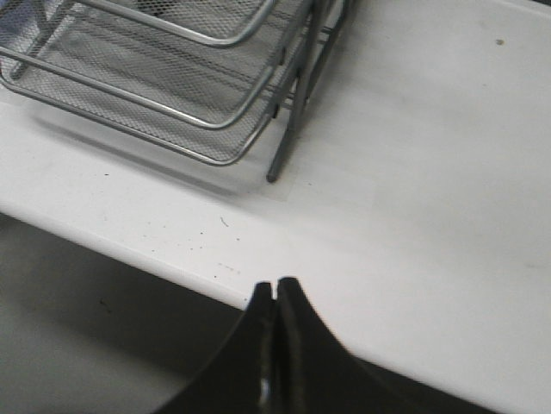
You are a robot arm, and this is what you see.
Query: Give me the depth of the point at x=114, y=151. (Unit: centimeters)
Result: Close to 40.2 centimeters.
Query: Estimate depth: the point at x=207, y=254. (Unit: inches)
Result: 14.3 inches or so.
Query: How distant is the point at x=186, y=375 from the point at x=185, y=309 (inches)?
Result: Looks like 6.0 inches.
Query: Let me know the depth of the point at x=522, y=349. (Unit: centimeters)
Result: 34.2 centimeters from the camera.
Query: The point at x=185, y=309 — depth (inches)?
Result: I'd say 42.1 inches.
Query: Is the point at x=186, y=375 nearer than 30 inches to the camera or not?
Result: nope
